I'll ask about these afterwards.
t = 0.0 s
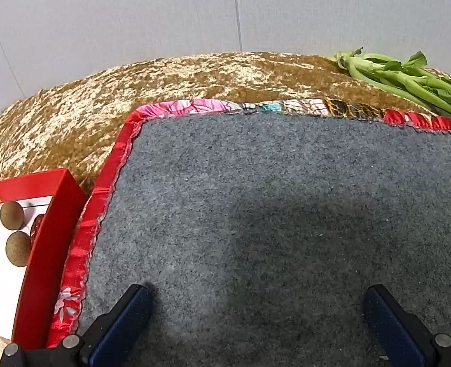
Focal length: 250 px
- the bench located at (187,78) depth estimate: 8.7 inches
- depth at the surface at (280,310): 3.5 inches
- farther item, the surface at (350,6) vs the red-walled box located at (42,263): the surface at (350,6)
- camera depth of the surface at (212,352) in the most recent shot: 3.2 inches
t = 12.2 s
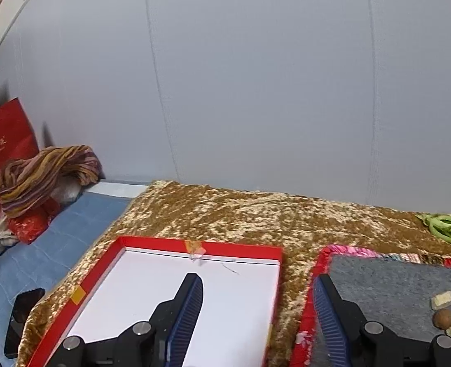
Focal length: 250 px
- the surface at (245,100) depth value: 16.1 inches
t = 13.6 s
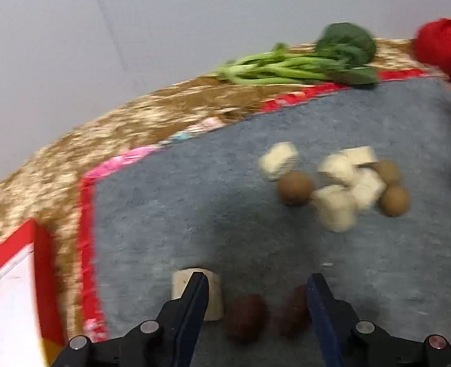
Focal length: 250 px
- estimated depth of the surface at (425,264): 4.6 inches
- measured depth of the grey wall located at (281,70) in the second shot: 14.2 inches
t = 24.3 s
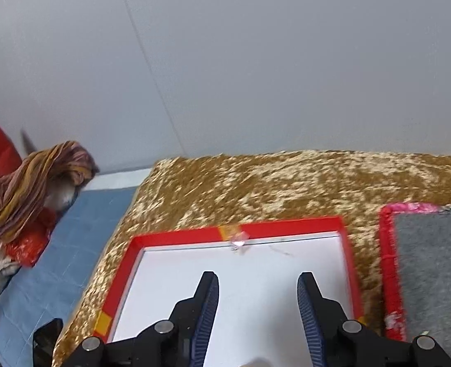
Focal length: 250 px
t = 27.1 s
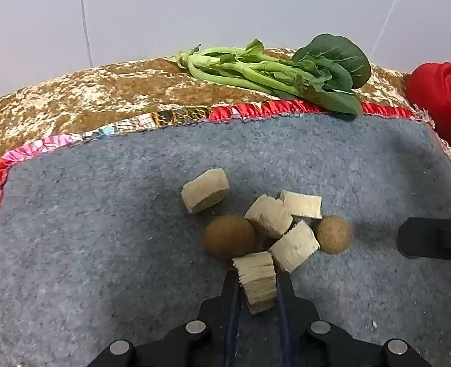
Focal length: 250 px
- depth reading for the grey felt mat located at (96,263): 4.6 inches
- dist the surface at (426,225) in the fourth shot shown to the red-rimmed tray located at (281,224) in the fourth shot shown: 6.4 inches
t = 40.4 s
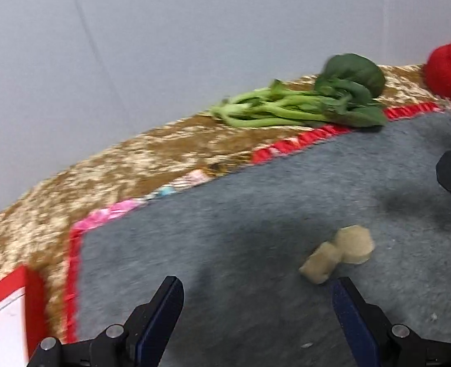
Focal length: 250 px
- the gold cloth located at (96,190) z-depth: 9.7 inches
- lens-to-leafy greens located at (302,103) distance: 9.1 inches
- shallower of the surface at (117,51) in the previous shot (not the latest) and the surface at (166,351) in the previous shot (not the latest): the surface at (166,351) in the previous shot (not the latest)
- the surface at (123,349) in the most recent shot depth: 2.6 inches
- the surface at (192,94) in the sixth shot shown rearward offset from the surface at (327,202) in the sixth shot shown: 5.0 inches
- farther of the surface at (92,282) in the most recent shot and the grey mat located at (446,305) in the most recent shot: the surface at (92,282) in the most recent shot
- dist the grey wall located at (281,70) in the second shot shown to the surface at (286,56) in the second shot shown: 1.0 inches
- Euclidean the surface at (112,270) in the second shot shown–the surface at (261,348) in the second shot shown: 10.0 inches
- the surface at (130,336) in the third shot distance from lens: 2.6 inches
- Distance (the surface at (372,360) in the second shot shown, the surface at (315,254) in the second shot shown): 10.8 inches
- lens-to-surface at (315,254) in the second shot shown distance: 12.3 inches
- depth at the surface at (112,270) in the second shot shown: 13.7 inches
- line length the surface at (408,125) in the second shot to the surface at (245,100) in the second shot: 10.4 inches
